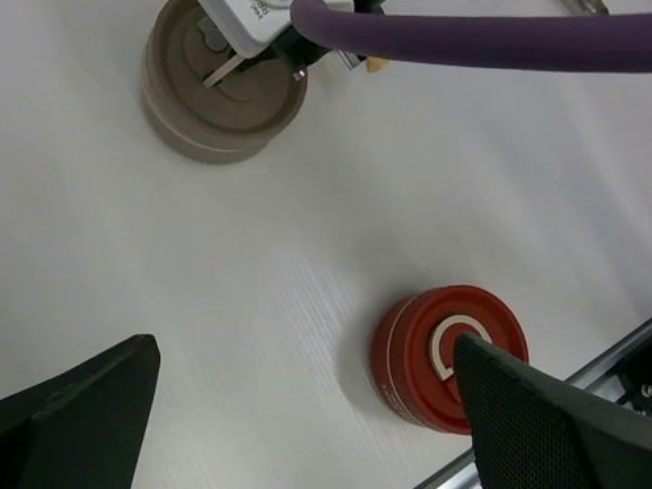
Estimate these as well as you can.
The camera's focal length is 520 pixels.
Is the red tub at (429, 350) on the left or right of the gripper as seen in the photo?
right
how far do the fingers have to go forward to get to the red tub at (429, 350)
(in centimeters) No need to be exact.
13
